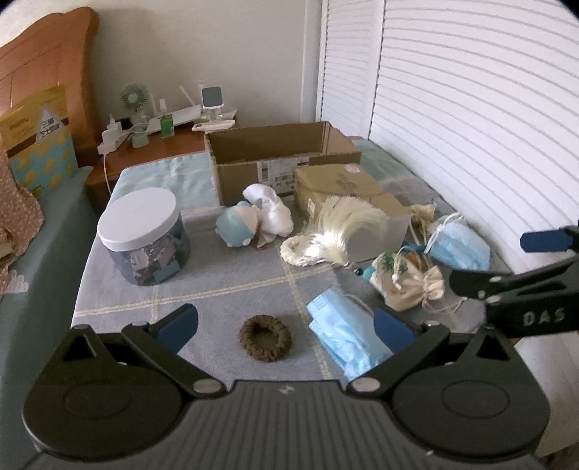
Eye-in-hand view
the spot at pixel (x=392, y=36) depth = 43 centimetres.
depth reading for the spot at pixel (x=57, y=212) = 51 centimetres.
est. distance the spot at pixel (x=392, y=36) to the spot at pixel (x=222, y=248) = 57 centimetres.
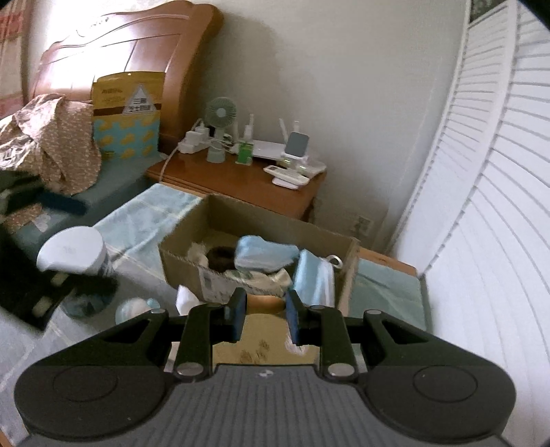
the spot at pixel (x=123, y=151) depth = 75 centimetres.
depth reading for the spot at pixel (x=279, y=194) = 69 centimetres.
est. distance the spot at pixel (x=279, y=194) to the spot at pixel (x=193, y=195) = 26 centimetres.
